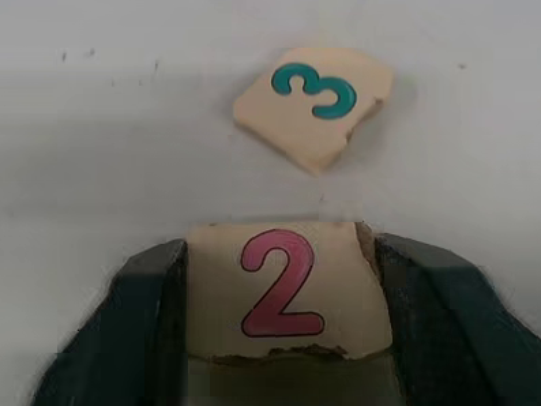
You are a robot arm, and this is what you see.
Seen from the camera, which is farther off, the surface at [37, 285] or the surface at [478, 331]? Tell me briefly. The surface at [37, 285] is deeper.
Which has the larger depth value, the surface at [90, 71] or the surface at [271, 288]? Tell me briefly. Farther: the surface at [90, 71]
Let me know the depth of the surface at [199, 222]. Tell me briefly. Estimated at 11.6 cm.
